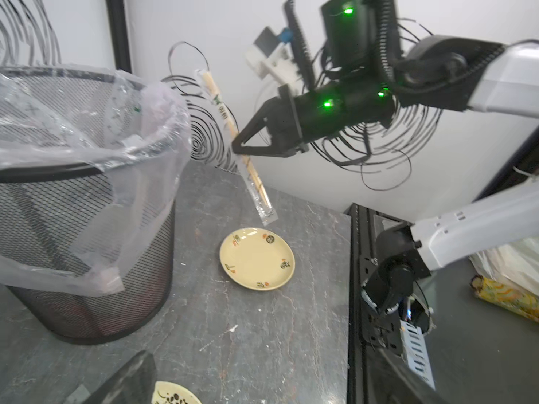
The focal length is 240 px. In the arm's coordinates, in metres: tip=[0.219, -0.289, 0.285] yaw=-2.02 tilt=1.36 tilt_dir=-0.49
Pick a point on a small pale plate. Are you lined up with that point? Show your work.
Small pale plate: at (258, 261)
Going straight down, the gripper lands: below the picture
Gap right in the picture ≈ 0.046 m
Gap up in the picture ≈ 0.292 m
Picture right, in the arm's axes = (cos(yaw), sin(yaw)) = (cos(-2.02), sin(-2.02)) = (-0.434, -0.901)
Picture up, in the arm's axes = (-sin(yaw), cos(yaw)) = (0.901, -0.434)
Move = gap right * picture right + gap up * picture up = 0.046 * (-0.434, -0.901) + 0.292 * (0.901, -0.434) = (0.243, -0.168) m
Goal = tip + move = (0.219, -0.289) + (0.243, -0.168) = (0.462, -0.457) m
Distance to move = sqrt(0.243^2 + (-0.168)^2) = 0.295 m
Lined up (within 0.02 m)? 0.295 >= 0.02, so no
